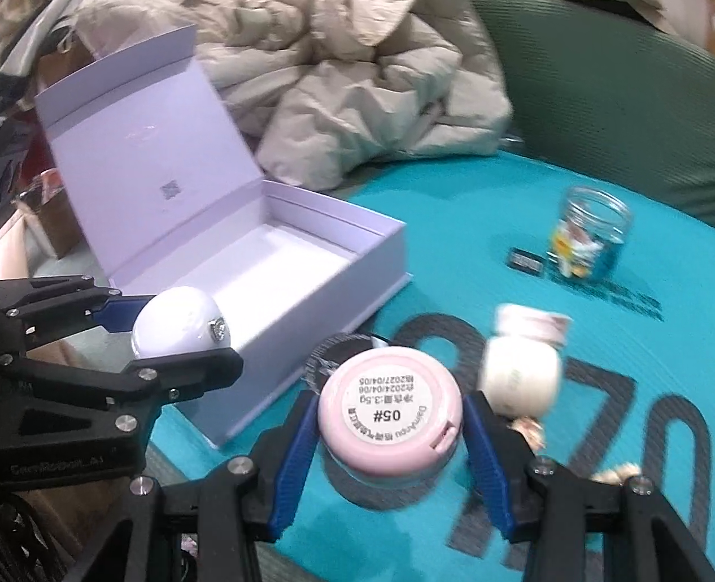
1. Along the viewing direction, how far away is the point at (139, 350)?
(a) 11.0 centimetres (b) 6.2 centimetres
(a)
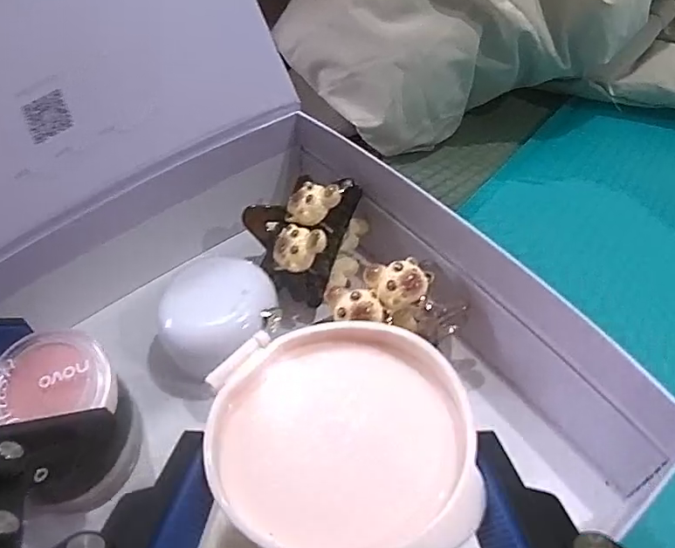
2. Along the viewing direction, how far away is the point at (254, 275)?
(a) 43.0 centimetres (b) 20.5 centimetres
(b)
